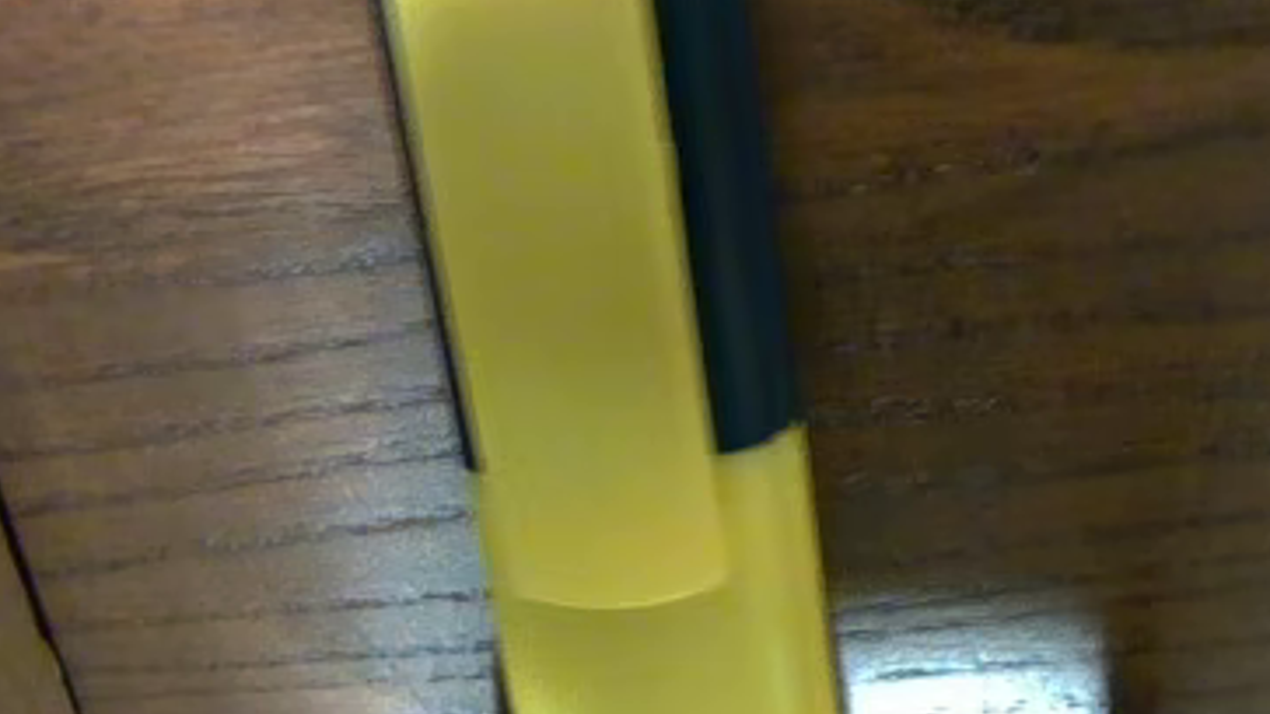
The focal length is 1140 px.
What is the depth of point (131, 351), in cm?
9.2
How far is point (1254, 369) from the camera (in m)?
0.084
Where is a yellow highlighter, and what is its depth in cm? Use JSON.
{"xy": [572, 43], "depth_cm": 6.8}
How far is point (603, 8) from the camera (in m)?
0.067
